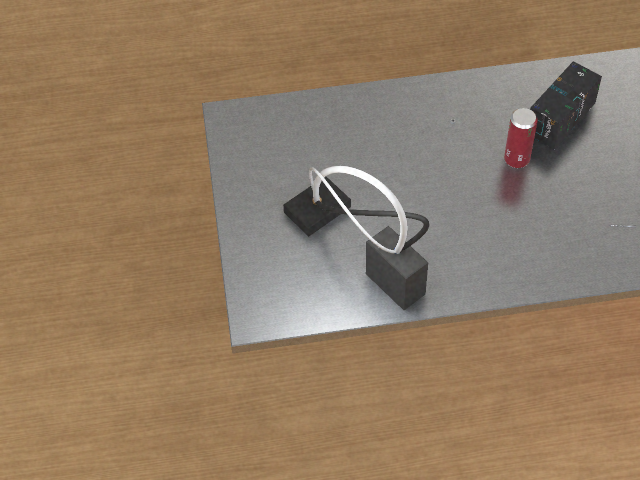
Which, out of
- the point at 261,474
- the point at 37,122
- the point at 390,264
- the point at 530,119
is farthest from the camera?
the point at 37,122

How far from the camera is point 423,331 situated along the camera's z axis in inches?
119.22

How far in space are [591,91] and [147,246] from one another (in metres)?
1.281

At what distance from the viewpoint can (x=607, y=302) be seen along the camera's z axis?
306.3 cm

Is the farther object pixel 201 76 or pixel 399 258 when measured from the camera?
pixel 201 76

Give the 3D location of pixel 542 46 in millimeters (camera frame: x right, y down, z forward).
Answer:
(658, -572, 3568)

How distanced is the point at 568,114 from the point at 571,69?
0.120 meters

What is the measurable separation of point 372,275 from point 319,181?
0.215m

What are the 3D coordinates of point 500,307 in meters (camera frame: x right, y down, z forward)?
(0.341, 0.128, 2.282)

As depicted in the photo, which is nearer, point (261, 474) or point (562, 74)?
point (562, 74)

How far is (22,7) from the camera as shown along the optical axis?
3.714 m

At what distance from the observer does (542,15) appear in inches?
143.29

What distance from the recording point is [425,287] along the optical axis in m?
2.278

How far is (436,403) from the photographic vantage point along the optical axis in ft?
9.560

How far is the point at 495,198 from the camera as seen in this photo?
242.7cm

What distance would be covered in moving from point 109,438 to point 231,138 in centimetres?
83.4

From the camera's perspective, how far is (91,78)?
354.0 cm
